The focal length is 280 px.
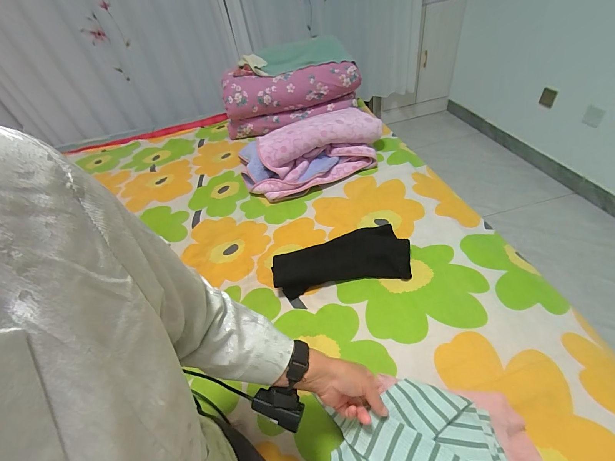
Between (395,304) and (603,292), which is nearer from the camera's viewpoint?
(395,304)

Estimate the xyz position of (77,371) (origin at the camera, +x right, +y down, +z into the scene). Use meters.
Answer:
(-0.133, 0.081, 0.162)

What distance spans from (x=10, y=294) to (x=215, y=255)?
0.73 metres

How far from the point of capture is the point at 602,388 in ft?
1.62

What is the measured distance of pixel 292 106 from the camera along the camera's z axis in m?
1.31

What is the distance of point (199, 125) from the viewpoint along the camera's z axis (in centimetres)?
171.2

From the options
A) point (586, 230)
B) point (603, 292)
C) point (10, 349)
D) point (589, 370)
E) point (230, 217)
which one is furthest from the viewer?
point (586, 230)

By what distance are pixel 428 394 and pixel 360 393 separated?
5.23 inches

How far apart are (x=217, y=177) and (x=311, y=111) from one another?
0.55 meters

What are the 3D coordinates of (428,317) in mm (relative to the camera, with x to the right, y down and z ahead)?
(265, 192, 618)

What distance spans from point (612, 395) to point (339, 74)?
124.6 cm

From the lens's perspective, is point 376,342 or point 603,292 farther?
point 603,292

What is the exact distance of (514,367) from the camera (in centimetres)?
52.9

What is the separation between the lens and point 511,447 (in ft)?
1.48

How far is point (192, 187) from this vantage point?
120.9cm

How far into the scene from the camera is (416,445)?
0.40 meters

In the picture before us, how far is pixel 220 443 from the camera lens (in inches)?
15.66

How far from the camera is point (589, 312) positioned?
1.08m

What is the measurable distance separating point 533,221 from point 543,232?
8.3cm

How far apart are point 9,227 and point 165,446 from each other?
183 millimetres

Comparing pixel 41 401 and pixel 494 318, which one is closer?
pixel 41 401

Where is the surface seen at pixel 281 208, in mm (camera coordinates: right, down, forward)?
(-90, -75, 977)

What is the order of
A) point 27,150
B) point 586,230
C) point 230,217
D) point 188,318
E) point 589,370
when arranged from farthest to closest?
point 586,230 > point 230,217 > point 589,370 > point 188,318 > point 27,150
